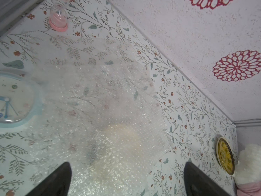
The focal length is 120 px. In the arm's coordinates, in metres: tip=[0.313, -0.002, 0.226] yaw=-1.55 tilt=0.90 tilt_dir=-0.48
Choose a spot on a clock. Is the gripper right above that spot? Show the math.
Clock: at (3, 101)
Going straight down, the gripper lands at: (81, 149)
Gap right in the picture ≈ -0.140 m
Gap up in the picture ≈ 0.081 m
Picture right, in the arm's axes = (cos(yaw), sin(yaw)) = (cos(-1.55), sin(-1.55)) = (0.021, -1.000)
Picture up, in the arm's axes = (-sin(yaw), cos(yaw)) = (1.000, 0.021)
Move = gap right × picture right + gap up × picture up = -0.140 × (0.021, -1.000) + 0.081 × (1.000, 0.021) = (0.078, 0.142) m
Target = tip + move = (0.313, -0.002) + (0.078, 0.142) = (0.391, 0.140) m
Distance to move = √(0.078² + 0.142²) = 0.162 m
Lined up (within 0.02 m)? 0.162 ≥ 0.02, so no
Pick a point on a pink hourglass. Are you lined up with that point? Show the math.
Pink hourglass: at (58, 17)
Going straight down, the gripper lands at: (81, 149)
Gap right in the picture ≈ -0.090 m
Gap up in the picture ≈ 0.310 m
Picture right, in the arm's axes = (cos(yaw), sin(yaw)) = (cos(-1.55), sin(-1.55)) = (0.021, -1.000)
Picture up, in the arm's axes = (-sin(yaw), cos(yaw)) = (1.000, 0.021)
Move = gap right × picture right + gap up × picture up = -0.090 × (0.021, -1.000) + 0.310 × (1.000, 0.021) = (0.308, 0.097) m
Target = tip + move = (0.313, -0.002) + (0.308, 0.097) = (0.621, 0.095) m
Distance to move = √(0.308² + 0.097²) = 0.323 m
Lined up (within 0.02 m)? 0.323 ≥ 0.02, so no
